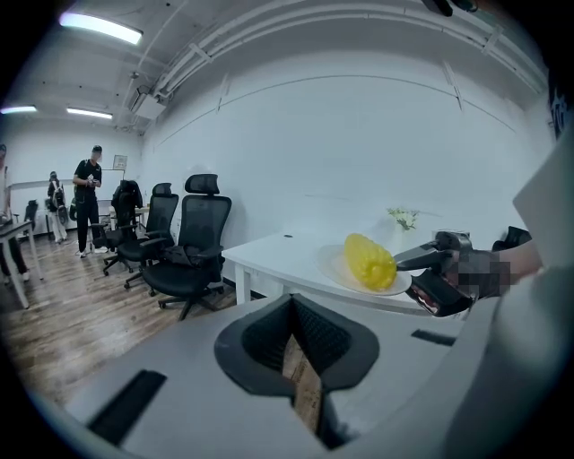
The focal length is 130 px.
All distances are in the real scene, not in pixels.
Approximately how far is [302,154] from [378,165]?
1.865ft

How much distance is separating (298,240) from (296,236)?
11.8 cm

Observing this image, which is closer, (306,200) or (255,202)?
(306,200)

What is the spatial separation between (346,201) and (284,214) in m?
0.493

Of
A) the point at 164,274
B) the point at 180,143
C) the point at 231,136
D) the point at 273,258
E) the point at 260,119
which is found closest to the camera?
the point at 273,258

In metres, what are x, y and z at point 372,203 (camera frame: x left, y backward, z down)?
(-0.583, -0.841, -0.173)

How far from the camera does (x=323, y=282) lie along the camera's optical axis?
0.412m

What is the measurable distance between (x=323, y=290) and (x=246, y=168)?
1.226 meters

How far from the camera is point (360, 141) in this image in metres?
0.806

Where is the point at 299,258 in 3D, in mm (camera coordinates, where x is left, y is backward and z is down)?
(-49, -601, 135)

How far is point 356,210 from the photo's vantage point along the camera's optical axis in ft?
2.920

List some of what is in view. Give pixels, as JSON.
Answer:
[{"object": "plate", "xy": [336, 266]}]

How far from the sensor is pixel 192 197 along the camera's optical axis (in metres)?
1.166

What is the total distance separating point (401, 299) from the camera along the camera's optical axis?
315mm

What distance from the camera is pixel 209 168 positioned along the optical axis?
1.410m

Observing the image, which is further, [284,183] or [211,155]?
[211,155]

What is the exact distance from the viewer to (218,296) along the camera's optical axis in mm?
1278

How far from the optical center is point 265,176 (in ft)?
3.706
